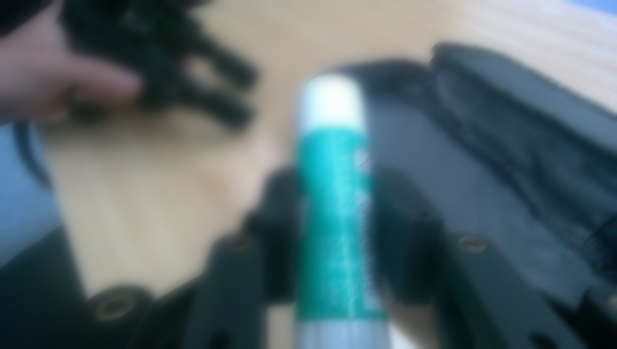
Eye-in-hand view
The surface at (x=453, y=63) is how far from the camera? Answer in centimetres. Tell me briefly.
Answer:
That's 25.6cm.
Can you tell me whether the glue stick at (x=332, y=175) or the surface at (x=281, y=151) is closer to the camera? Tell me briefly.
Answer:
It looks like the glue stick at (x=332, y=175) is nearer.
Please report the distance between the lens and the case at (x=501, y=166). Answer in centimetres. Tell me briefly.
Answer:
About 21.4cm from the camera.
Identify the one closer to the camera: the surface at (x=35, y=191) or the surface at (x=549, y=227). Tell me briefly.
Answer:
The surface at (x=549, y=227) is closest.
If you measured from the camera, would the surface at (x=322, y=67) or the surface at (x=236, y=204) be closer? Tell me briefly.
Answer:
the surface at (x=236, y=204)
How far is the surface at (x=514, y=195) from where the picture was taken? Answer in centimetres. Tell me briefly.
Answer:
About 20.4cm from the camera.
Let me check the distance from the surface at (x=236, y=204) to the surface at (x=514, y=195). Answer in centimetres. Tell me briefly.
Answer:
Straight line: 18.2cm.
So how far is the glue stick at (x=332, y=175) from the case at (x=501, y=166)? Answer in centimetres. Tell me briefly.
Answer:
Estimated: 17.3cm.
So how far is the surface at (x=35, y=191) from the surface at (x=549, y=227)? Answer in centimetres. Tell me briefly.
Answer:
Straight line: 134.9cm.
